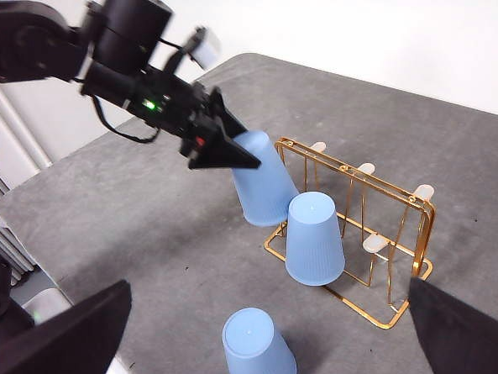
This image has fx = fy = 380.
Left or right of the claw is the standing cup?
Left.
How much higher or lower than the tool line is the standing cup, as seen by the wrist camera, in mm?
Down 185 millimeters.
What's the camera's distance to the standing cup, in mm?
About 345 millimeters.
